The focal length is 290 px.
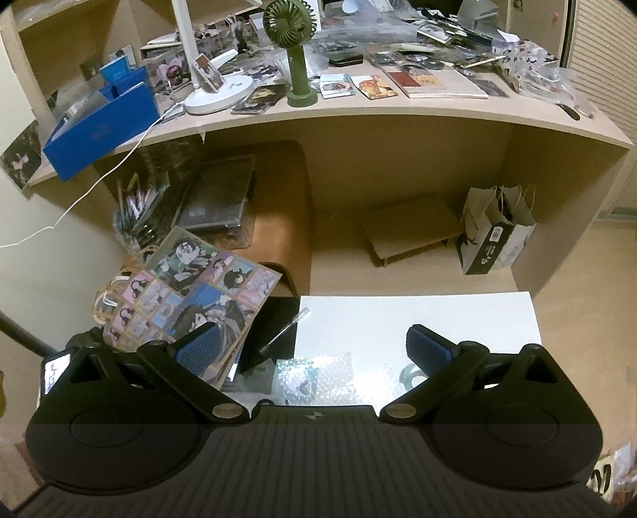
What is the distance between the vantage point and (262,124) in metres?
1.010

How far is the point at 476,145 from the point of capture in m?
0.971

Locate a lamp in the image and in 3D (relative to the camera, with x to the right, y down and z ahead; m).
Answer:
[219, 96], at (-0.171, -0.298, 0.474)

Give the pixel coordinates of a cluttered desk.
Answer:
(358, 116)

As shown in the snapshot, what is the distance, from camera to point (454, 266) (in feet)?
3.627

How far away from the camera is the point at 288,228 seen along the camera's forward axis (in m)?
0.849

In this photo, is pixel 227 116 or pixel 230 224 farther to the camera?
pixel 230 224

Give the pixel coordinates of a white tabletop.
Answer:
(418, 318)

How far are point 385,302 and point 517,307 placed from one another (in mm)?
313

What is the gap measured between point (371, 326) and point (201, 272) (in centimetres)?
35.1

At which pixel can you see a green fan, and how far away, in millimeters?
(297,52), 377 millimeters

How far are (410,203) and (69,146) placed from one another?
3.867 ft

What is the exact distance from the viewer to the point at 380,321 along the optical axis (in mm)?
587

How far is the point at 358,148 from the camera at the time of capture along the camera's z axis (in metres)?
1.057

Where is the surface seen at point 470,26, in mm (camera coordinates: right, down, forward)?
(447, -658, 565)

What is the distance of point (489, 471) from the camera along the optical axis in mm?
35

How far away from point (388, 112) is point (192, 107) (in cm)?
34.8

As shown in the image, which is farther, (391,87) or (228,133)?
(228,133)

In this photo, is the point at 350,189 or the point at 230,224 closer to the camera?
the point at 230,224

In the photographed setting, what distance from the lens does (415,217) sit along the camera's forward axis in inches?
44.90

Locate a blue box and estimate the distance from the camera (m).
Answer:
(104, 132), 0.445 m

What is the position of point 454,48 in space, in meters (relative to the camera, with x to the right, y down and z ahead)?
(0.358, -0.529, 0.553)
